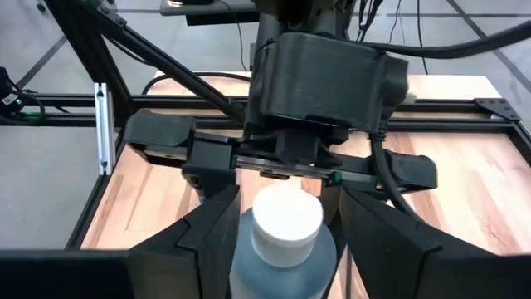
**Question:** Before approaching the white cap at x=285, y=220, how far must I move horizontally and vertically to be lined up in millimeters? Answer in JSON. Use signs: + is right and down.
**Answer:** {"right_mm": -3, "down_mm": 4}

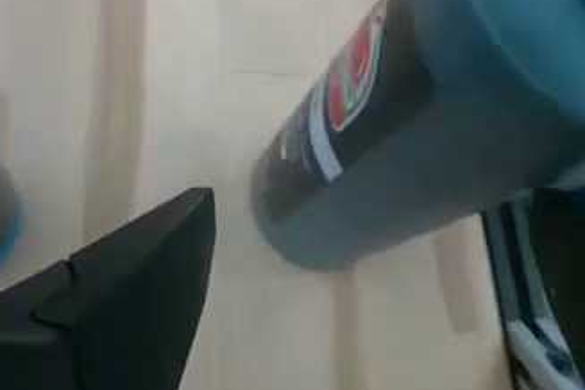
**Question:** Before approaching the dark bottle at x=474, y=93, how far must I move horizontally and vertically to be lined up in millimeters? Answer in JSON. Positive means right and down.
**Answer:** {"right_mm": 11, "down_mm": -29}

